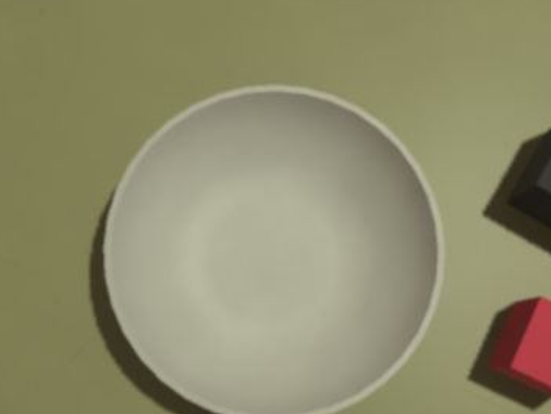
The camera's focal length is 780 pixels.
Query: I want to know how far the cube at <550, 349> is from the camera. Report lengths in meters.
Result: 0.354 m.
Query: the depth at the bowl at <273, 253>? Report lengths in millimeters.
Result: 391 mm.
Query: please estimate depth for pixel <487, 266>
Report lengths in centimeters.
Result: 39.7 cm.
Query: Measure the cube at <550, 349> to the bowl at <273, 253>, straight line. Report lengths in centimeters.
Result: 13.8 cm.
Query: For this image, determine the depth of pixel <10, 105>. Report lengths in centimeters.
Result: 40.7 cm.
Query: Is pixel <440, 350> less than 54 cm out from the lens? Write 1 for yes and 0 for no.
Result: 1
